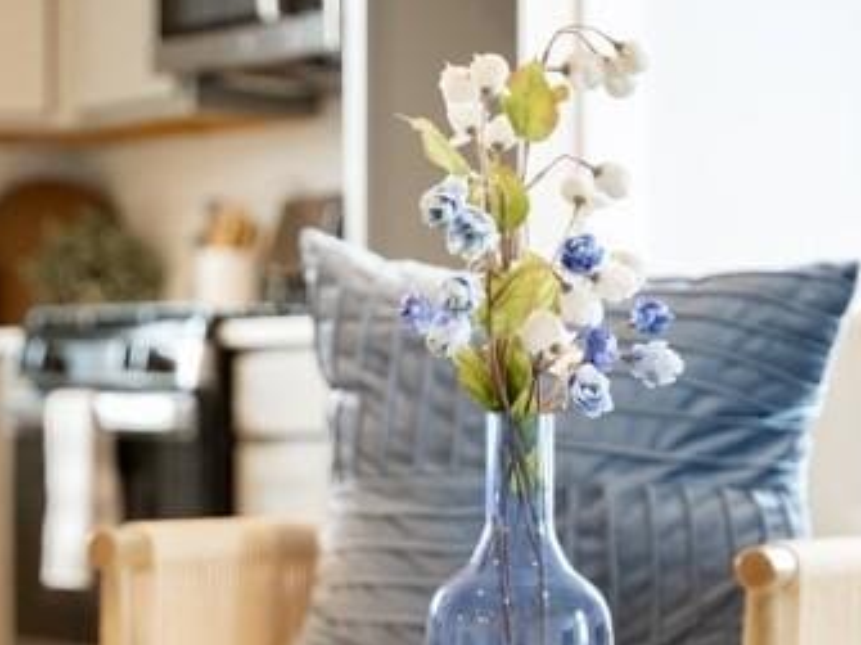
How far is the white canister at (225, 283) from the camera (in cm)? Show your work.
Opposite edges: (225, 246), (225, 312)
Real size ≈ 13.7 cm
Size in pixels = 312 - 246 = 66 px
Focal length ≈ 2940 px
Depth = focal length × real size / size in pixels = 2940 × 13.7 / 66 = 610.3 cm
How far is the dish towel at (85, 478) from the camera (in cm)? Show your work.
Opposite edges: (81, 389), (77, 592)
Real size ≈ 37.2 cm
Size in pixels = √((81 - 77)² + (592 - 389)²) = 203 px
Depth = focal length × real size / size in pixels = 2940 × 37.2 / 203 = 538.8 cm
